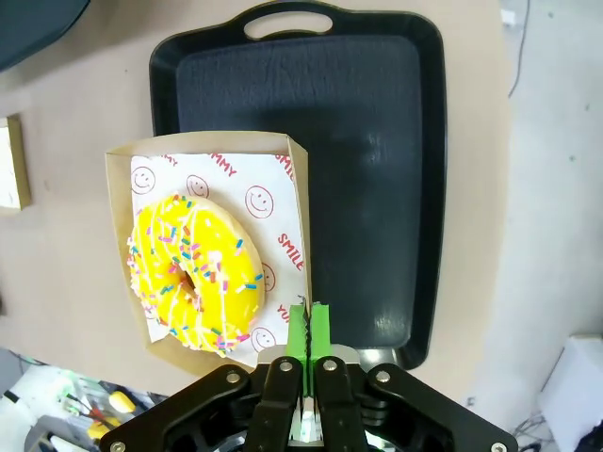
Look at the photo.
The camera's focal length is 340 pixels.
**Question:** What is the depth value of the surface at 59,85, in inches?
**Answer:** Estimated at 13.3 inches.

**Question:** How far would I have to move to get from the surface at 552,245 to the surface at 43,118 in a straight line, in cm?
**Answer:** About 164.7 centimetres.

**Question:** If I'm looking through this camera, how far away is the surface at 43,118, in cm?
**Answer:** The depth is 35.5 centimetres.

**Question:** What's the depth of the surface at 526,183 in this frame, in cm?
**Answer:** Roughly 110.7 centimetres from the viewpoint.

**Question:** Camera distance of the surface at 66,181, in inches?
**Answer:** I'd estimate 15.0 inches.

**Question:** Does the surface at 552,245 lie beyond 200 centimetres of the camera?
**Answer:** No.

